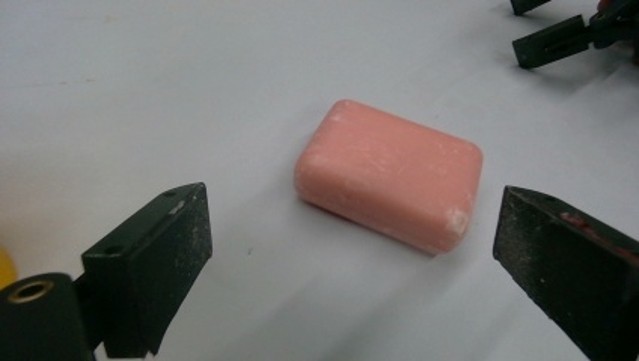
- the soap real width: 7.4 centimetres.
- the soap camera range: 13.8 centimetres.
